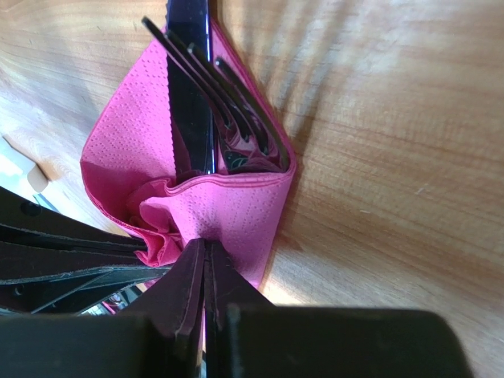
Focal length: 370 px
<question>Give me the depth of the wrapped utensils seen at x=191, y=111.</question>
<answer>Close to 0.104 m.</answer>
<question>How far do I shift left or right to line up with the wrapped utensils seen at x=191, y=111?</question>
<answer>0.003 m to the left or so.</answer>
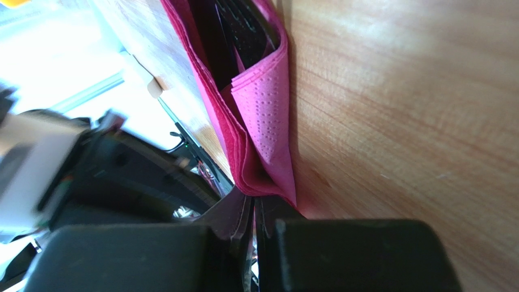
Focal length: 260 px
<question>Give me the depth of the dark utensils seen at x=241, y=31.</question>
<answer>Close to 0.071 m.</answer>
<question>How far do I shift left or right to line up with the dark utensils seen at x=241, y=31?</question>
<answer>0.003 m to the left or so.</answer>
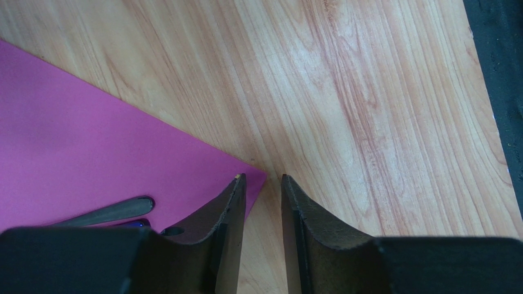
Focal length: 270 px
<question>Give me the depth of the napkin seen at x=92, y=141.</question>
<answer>Close to 0.165 m.</answer>
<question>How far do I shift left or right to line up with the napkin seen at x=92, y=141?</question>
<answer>0.108 m to the left or so.</answer>
